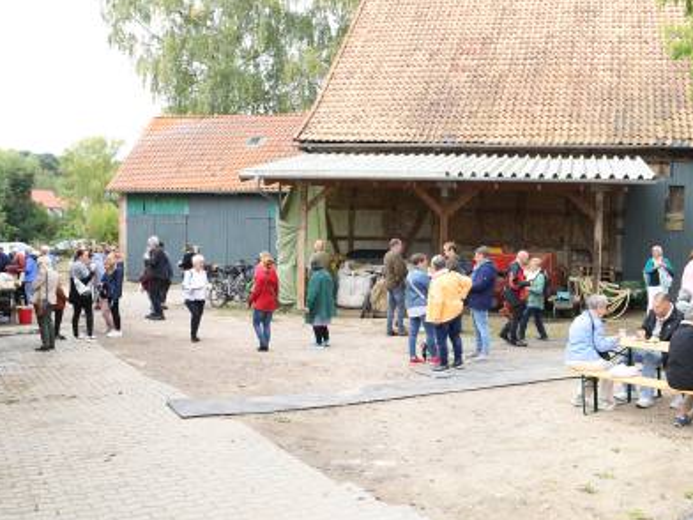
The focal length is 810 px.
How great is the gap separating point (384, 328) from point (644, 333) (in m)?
6.05

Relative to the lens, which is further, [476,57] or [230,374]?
[476,57]

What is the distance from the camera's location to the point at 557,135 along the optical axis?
17.4 m

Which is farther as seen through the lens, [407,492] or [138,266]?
[138,266]

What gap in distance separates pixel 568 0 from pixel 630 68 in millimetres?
3573

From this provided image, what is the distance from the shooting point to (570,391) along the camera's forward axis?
9.30 metres

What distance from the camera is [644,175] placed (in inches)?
579

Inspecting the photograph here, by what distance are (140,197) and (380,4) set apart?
32.5 feet

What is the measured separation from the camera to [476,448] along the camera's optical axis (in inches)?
281

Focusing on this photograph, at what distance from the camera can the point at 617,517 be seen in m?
5.47

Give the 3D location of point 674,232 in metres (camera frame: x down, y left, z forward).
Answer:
(-0.59, -7.04, 17.04)

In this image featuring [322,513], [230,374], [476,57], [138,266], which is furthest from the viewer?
[138,266]

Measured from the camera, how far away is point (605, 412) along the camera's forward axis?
828cm

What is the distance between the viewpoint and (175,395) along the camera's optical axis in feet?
29.5

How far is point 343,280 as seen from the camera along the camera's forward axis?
16585mm

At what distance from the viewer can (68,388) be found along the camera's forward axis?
9522 mm

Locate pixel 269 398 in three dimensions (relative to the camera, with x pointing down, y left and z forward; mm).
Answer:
(1519, 836, 8908)

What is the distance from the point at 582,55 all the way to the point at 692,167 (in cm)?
433

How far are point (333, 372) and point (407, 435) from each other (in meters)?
2.98

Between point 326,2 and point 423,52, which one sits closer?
point 423,52

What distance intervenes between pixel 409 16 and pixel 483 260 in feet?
41.7

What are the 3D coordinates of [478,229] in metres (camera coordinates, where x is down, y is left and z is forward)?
(-0.70, -2.99, 18.23)

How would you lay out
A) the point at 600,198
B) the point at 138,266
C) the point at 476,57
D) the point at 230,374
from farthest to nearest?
the point at 138,266 → the point at 476,57 → the point at 600,198 → the point at 230,374
